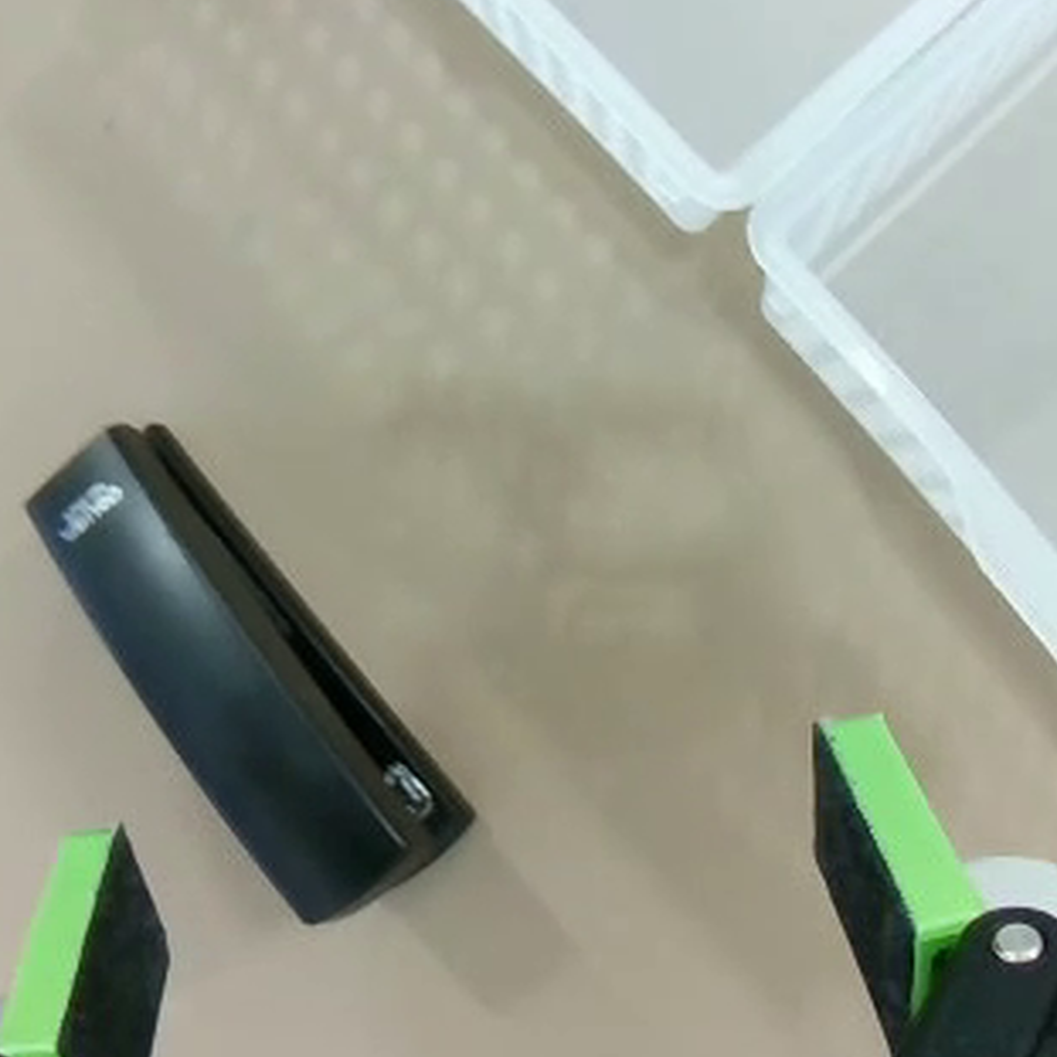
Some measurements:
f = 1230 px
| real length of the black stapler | 11 centimetres |
